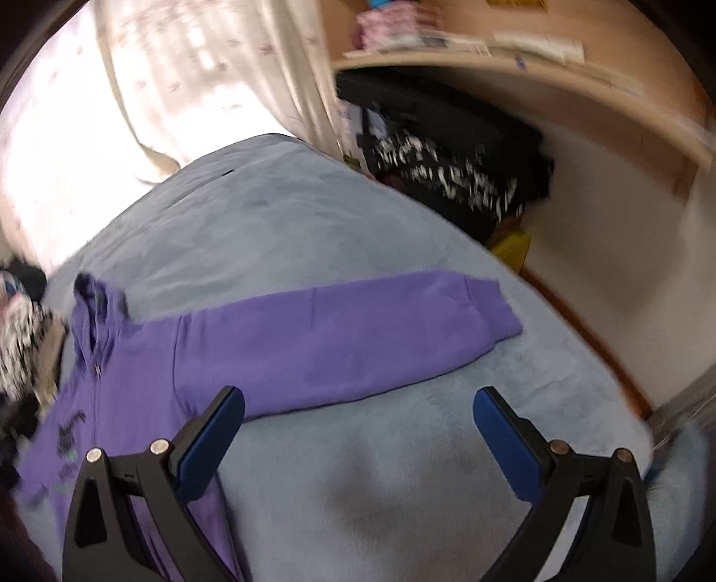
<question>What's the distance from my viewpoint to the spot at (x=445, y=317)? A rough figure will do.</question>
<answer>28 cm, roughly.</answer>
<question>Give the depth of the spot at (x=368, y=370) relative to the camera. A rough figure will do.</question>
<answer>The spot at (x=368, y=370) sits about 26 cm away.</answer>
<question>When you look at this photo, can you tell me which of the two, the spot at (x=291, y=313) or the spot at (x=545, y=292), is positioned farther away from the camera that took it?</question>
<answer>The spot at (x=545, y=292) is further.</answer>
<question>How far is the spot at (x=545, y=292) away from the spot at (x=481, y=334)? A rough figure will do.</question>
<answer>75 cm or so.</answer>
<question>Depth estimate for the spot at (x=570, y=427), please. A rough figure will do.</question>
<answer>The depth is 19 cm.</answer>
<question>Depth-wise, how much farther is the spot at (x=193, y=158) than the spot at (x=481, y=334)? A rough figure will do.</question>
<answer>It's 65 cm farther away.</answer>
